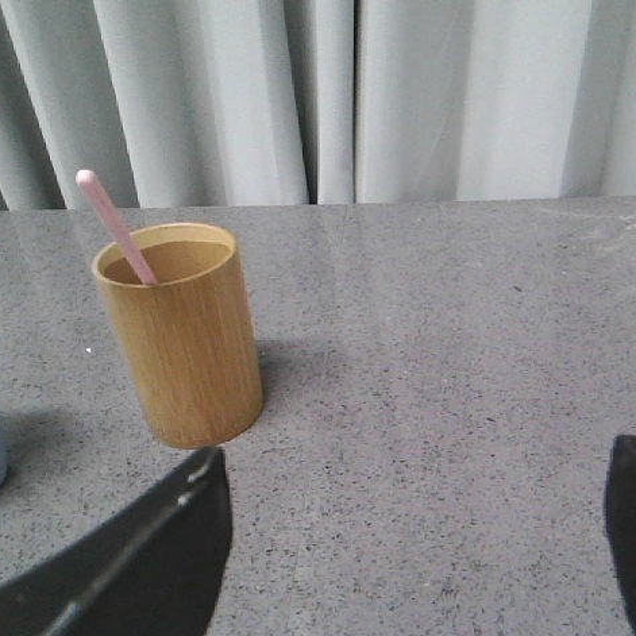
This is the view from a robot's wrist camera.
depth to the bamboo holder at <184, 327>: 15.3 inches.
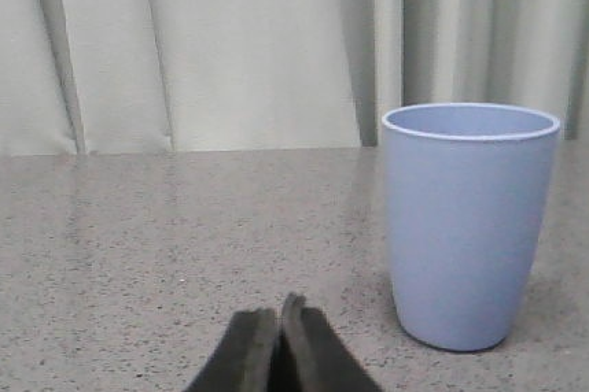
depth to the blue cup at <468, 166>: 10.9 inches.
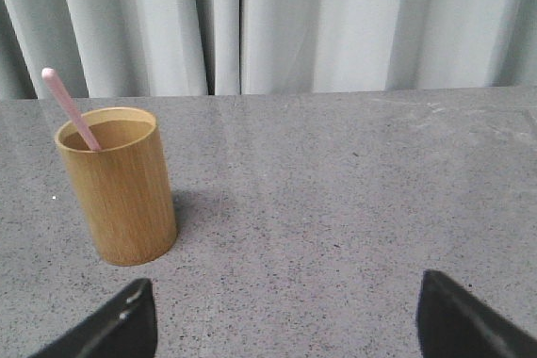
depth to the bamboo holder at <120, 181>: 15.2 inches.
